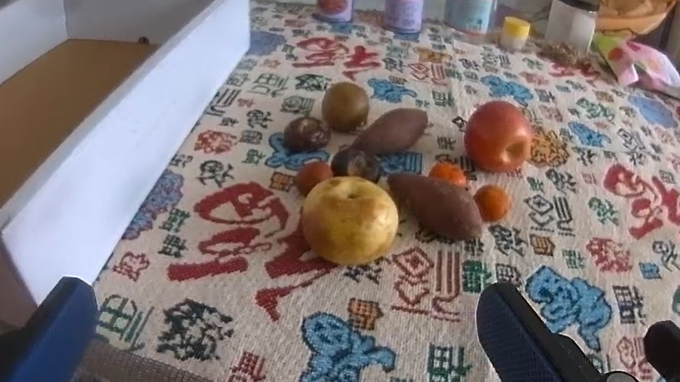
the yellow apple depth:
0.298 metres
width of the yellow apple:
0.066 metres
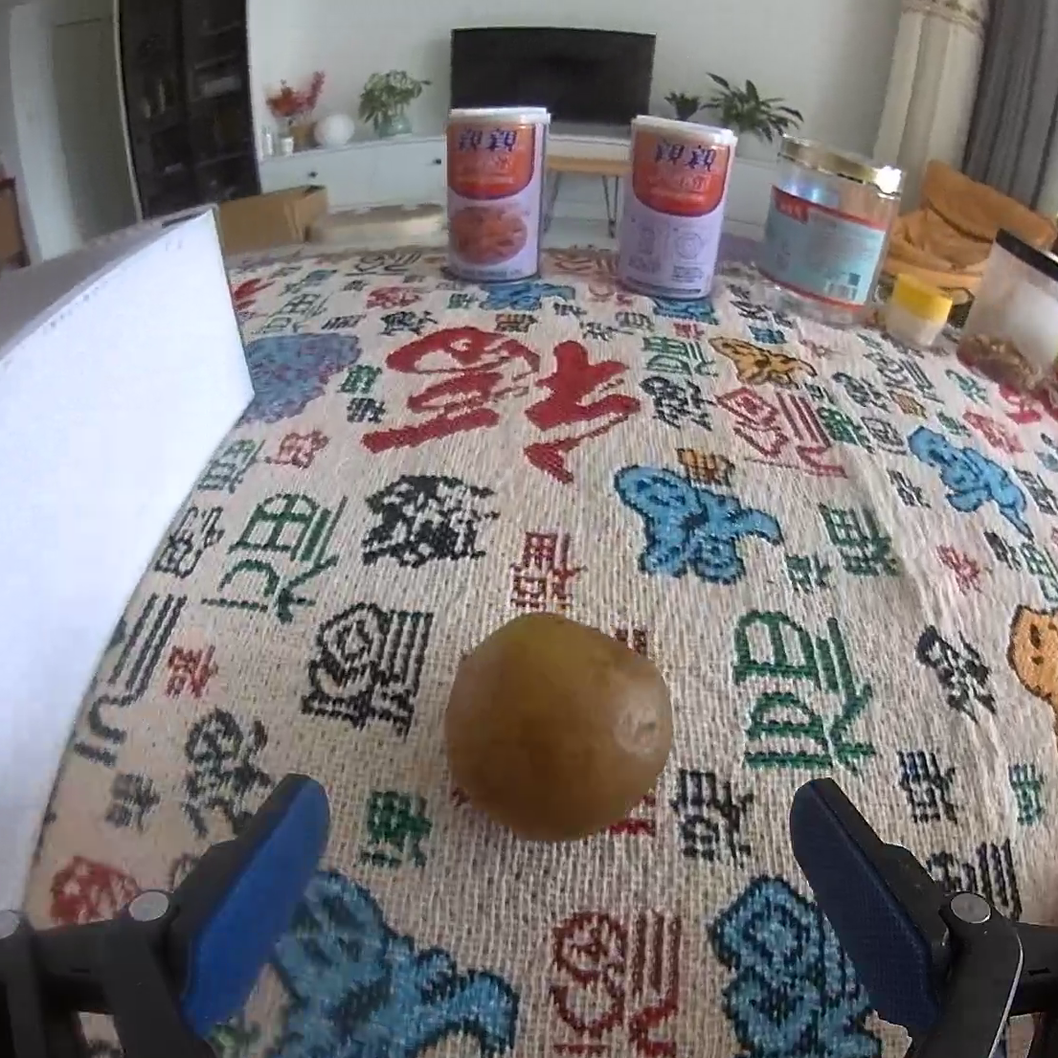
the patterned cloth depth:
0.192 metres
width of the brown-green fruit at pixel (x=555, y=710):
0.045 metres
